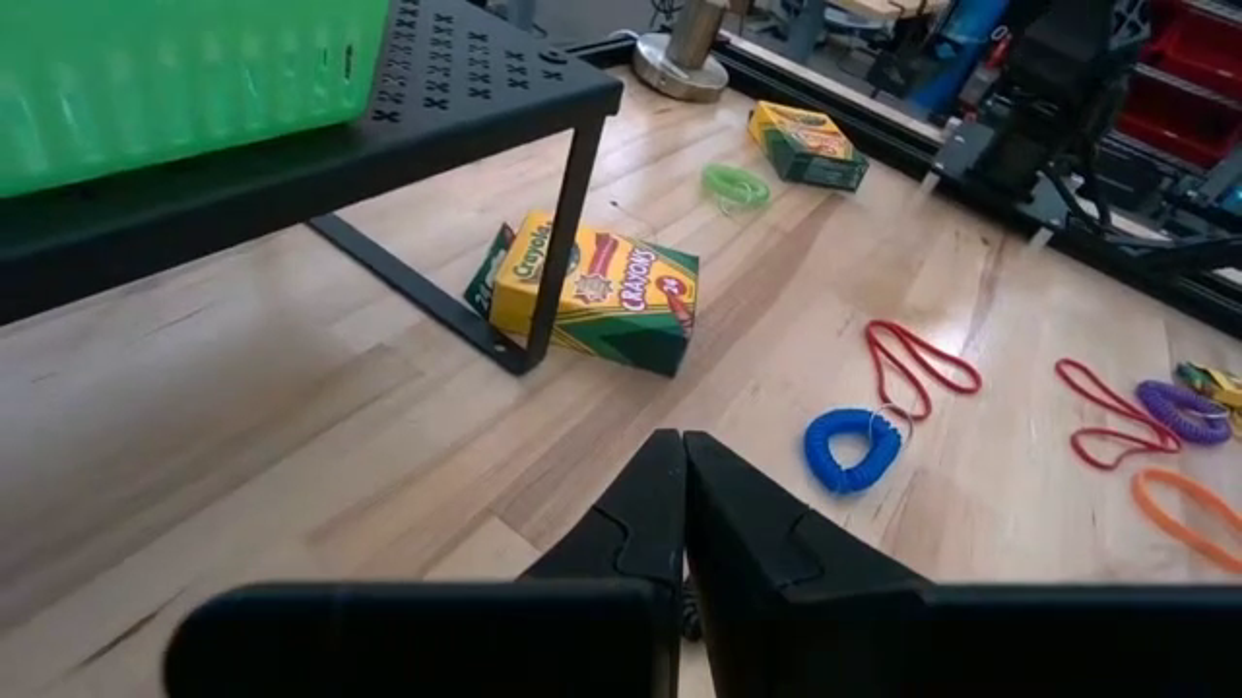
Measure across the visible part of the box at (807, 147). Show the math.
Actual size ≈ 9.7 cm
Opposite edges: (754, 136), (866, 160)
Size in the image = sqrt((866 - 754)^2 + (160 - 136)^2) = 115 px
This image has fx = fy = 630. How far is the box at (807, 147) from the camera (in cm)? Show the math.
Depth = focal length * actual size / size in the image = 630 * 9.7 / 115 = 53.1 cm
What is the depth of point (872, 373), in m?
0.358
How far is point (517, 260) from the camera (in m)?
0.307
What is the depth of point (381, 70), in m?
0.169
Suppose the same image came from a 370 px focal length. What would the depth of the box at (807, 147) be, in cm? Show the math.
Depth = focal length * actual size / size in the image = 370 * 9.7 / 115 = 31.2 cm
